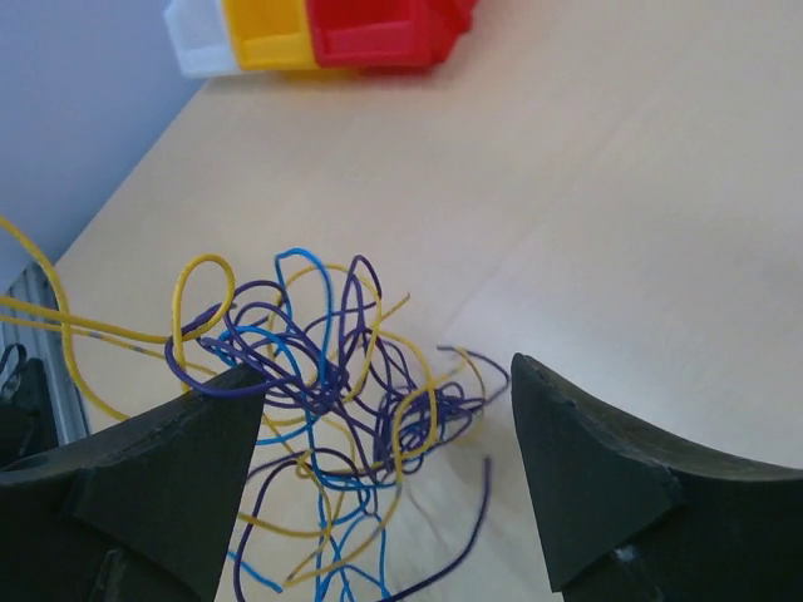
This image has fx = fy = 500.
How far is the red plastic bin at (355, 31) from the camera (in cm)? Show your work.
True span ≈ 12.8 cm
Edge pixels: (311, 33), (462, 33)
Apparent span = 462 - 311 = 151 px
Distance from the camera = focal length × true span / apparent span = 500 × 12.8 / 151 = 42.4 cm
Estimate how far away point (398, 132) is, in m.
0.376
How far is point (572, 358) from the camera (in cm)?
23.9
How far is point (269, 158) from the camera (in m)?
0.455
